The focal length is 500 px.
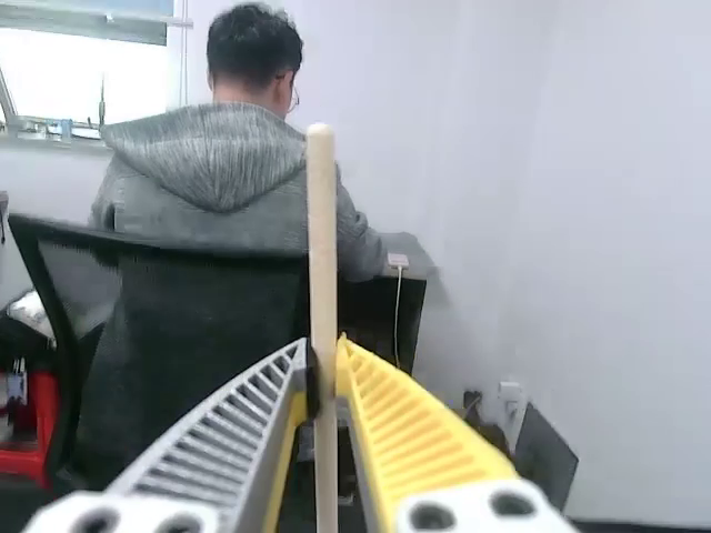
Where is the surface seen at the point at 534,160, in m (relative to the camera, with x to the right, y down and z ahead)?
(0.564, -0.292, 1.492)

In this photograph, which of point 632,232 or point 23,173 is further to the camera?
point 23,173

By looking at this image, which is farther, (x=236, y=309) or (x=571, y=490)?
(x=571, y=490)

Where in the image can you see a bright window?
[90, 23]

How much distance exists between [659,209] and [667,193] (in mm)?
33

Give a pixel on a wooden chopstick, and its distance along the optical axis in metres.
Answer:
(321, 243), 0.129 metres

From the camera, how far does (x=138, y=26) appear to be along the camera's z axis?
5.316 ft

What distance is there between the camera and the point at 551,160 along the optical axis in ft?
4.594

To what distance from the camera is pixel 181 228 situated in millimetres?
754

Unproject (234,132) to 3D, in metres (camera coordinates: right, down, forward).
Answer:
(-0.164, -0.192, 0.766)

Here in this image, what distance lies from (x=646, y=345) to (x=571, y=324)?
257 millimetres

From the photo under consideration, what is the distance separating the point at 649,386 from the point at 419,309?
27.88 inches

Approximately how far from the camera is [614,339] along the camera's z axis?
1085 millimetres

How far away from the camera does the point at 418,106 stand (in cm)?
162.2

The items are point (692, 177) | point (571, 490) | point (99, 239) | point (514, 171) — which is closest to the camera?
point (99, 239)

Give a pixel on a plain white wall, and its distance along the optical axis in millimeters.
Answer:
(578, 221), 1255 millimeters

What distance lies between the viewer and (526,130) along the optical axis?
154.3 centimetres

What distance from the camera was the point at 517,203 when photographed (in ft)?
5.170

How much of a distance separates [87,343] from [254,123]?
1.408ft

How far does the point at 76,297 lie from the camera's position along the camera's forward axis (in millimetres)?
764
